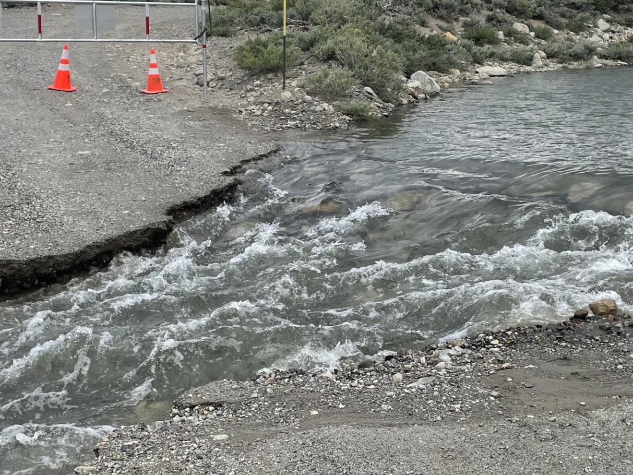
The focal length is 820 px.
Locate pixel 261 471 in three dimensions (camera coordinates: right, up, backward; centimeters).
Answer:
(-30, -133, -497)

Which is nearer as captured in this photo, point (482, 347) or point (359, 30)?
point (482, 347)

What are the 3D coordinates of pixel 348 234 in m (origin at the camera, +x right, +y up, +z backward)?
(0.40, 0.05, -9.69)

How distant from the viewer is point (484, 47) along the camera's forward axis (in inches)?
1031

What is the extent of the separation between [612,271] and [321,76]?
1064 cm

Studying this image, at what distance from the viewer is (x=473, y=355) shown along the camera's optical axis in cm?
643

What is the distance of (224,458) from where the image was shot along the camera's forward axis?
519cm

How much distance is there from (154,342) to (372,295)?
2.04 metres

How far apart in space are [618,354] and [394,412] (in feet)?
6.31

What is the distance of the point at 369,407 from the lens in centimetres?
575

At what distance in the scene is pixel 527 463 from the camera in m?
4.72

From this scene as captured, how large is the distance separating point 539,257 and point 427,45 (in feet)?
54.7

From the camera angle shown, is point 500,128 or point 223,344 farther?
point 500,128

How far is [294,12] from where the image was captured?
2541 cm

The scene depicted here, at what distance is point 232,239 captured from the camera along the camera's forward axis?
379 inches

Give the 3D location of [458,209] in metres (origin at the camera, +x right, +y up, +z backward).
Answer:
(1.79, 0.36, -10.15)

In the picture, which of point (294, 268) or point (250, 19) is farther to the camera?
point (250, 19)

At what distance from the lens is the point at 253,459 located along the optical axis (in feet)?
16.8

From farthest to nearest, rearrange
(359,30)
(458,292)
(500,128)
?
(359,30)
(500,128)
(458,292)

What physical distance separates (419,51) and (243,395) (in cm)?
1859

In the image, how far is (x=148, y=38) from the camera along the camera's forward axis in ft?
57.6

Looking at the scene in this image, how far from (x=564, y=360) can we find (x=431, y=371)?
1038 mm

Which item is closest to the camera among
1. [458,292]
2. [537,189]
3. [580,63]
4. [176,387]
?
[176,387]
